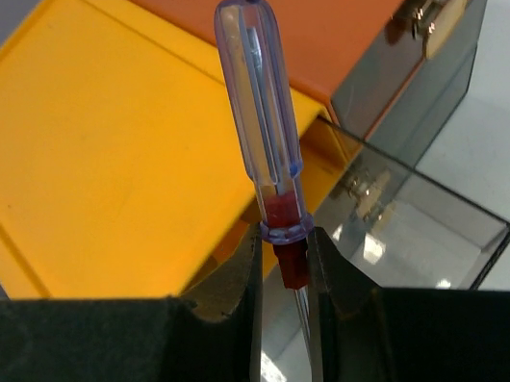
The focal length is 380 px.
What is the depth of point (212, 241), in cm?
16.2
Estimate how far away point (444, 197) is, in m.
0.363
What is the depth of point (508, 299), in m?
0.034
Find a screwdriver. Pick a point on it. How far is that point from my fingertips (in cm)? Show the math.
Where the fingertips would meet: pixel (284, 236), depth ~ 14.9 cm
Screwdriver: pixel (249, 46), depth ~ 11.2 cm
Forward = object depth - fingertip depth = 11.2 - 14.9 = -3.7 cm
Right of the fingertips ~ -1.0 cm
Down from the fingertips ~ -6.2 cm
Distance = sqrt(forward**2 + right**2 + down**2) = sqrt((-3.7)**2 + (-1.0)**2 + (-6.2)**2) = 7.3 cm
